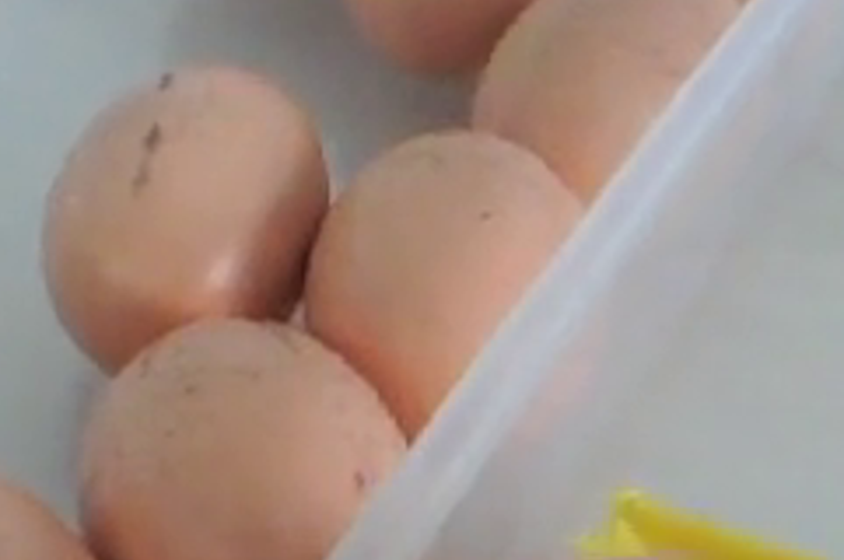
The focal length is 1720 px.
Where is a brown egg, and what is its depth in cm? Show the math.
Location: (194, 190)
Endpoints: (44, 251), (324, 163)
Span in the image = √((324 − 44)² + (251 − 163)²) = 294 px
True span ≈ 4.4 cm
Depth = focal length × true span / span in the image = 1720 × 4.4 / 294 = 25.7 cm
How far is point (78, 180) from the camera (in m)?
0.251
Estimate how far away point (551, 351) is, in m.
0.195
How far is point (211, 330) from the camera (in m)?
0.226
